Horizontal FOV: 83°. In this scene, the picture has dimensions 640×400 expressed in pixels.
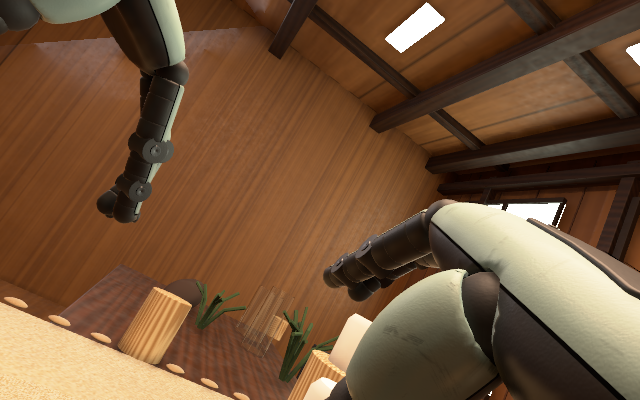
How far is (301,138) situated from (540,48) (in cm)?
236.0

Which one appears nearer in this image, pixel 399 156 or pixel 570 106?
pixel 570 106

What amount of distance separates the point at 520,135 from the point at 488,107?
44.0 cm

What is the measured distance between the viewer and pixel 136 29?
15.2 centimetres

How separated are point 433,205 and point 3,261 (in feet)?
13.117

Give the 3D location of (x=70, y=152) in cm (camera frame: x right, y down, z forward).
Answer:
(-221.2, -42.1, 323.5)

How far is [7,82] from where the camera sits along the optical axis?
3091mm

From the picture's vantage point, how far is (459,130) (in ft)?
12.071

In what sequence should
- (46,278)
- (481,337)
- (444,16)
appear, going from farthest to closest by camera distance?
1. (46,278)
2. (444,16)
3. (481,337)

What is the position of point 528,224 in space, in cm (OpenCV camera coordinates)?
(4.8, 0.6, 8.4)

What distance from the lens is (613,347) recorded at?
1.93 inches

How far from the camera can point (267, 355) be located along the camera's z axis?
1.878m

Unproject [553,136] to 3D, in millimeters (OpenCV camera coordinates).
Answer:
(1919, -522, 2999)

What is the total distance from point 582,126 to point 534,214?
2.702 ft

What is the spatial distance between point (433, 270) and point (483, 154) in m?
1.377

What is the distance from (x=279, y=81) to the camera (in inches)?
154.50

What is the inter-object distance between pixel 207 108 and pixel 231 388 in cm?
300.6

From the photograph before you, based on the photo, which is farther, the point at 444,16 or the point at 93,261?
the point at 93,261

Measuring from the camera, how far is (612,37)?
1954 millimetres

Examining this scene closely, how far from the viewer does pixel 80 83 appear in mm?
3278

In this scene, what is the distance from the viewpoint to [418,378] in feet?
0.235

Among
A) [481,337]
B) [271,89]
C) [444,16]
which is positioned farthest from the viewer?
[271,89]

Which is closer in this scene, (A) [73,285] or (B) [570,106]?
(B) [570,106]
